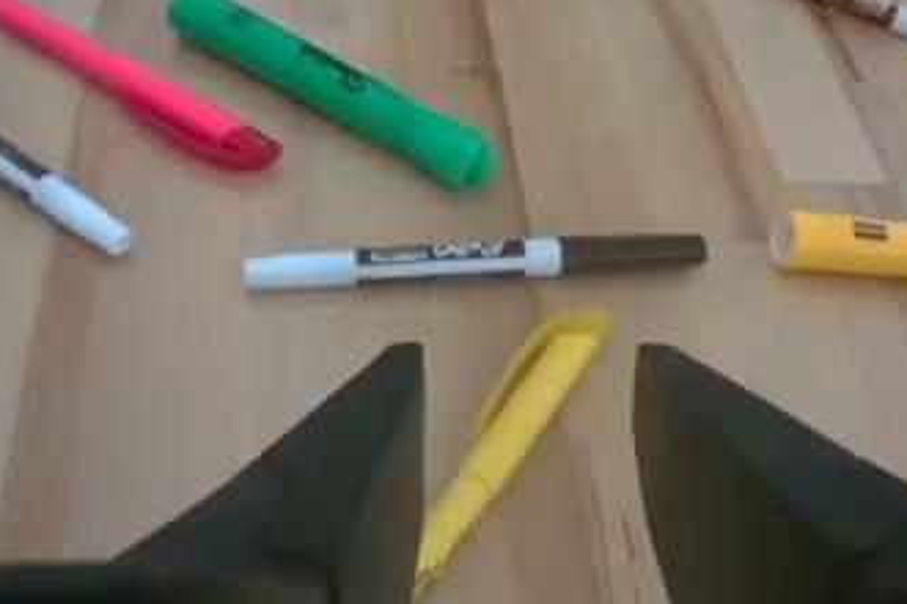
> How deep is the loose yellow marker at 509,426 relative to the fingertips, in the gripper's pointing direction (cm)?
9.6 centimetres
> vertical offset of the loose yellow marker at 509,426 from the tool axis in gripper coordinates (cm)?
down: 6.9 centimetres
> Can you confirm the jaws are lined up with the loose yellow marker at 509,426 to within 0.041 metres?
no
